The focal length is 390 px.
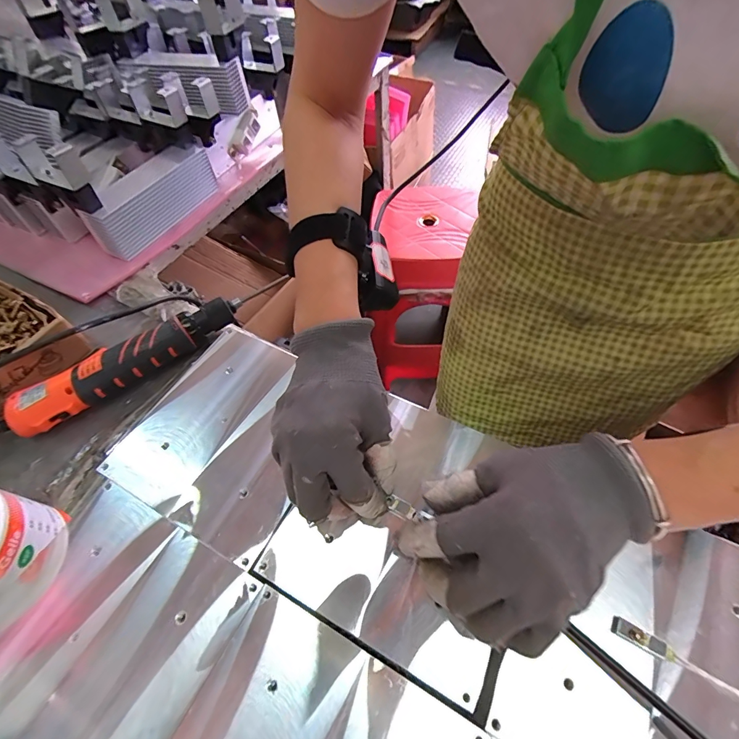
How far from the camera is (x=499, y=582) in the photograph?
193 mm

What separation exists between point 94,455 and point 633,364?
56.3 cm

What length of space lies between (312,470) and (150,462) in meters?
0.171

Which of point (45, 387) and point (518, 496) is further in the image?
point (45, 387)

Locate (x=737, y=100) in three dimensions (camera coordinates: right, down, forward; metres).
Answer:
(0.153, -0.112, 0.162)

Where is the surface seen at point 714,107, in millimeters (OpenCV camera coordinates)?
(149, -113, 168)

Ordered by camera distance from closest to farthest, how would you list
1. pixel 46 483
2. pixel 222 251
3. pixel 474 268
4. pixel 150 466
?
pixel 150 466
pixel 46 483
pixel 474 268
pixel 222 251

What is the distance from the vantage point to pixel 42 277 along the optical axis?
20.16 inches

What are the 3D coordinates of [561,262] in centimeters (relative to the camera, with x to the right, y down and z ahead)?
(19.2, -10.7, 38.8)

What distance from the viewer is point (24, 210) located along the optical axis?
53.9cm

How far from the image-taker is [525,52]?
0.653 ft

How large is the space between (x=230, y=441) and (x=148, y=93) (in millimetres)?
522

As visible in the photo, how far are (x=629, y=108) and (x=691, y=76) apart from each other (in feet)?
0.081

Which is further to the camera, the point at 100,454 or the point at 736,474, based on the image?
the point at 100,454

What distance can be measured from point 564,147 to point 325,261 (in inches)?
6.34

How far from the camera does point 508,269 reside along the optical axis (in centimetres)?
42.4

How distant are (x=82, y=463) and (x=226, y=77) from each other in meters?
0.543

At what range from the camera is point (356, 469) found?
0.231 m

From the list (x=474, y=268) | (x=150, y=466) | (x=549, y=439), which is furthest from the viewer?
(x=549, y=439)

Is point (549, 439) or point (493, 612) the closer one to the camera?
point (493, 612)

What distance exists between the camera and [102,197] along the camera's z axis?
481mm

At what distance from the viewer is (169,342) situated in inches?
15.72

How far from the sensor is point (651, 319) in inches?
15.08
